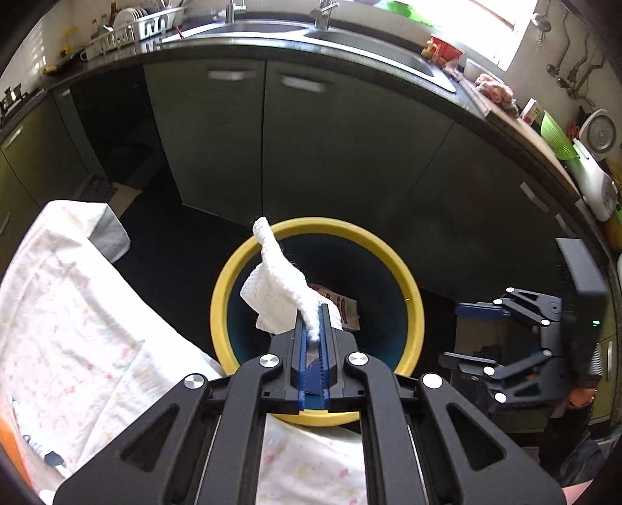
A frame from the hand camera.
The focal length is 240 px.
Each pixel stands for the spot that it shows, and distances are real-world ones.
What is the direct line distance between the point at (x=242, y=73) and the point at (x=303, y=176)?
About 324 millimetres, straight-line.
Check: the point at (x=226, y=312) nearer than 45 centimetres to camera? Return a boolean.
true
